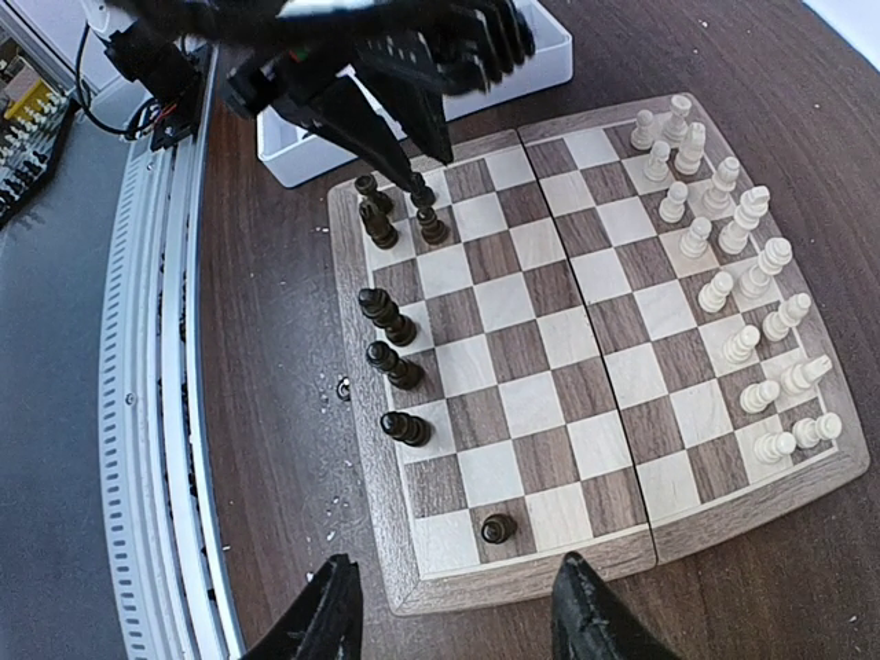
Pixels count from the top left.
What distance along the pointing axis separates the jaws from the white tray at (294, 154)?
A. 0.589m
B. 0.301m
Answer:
B.
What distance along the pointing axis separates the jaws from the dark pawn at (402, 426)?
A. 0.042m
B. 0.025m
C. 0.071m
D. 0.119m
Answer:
D.
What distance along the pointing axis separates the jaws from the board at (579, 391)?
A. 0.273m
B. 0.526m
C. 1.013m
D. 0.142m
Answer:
D.
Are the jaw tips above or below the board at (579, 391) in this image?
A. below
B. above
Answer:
A.
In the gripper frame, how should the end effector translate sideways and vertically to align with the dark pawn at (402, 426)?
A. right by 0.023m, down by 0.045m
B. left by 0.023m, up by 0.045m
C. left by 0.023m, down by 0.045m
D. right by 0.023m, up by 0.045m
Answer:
C.
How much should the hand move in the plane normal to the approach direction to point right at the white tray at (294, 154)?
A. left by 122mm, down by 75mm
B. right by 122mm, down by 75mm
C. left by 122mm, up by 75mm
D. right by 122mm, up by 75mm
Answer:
C.
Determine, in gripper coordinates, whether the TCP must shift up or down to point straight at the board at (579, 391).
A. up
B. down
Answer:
B.
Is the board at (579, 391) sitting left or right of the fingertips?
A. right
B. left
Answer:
A.
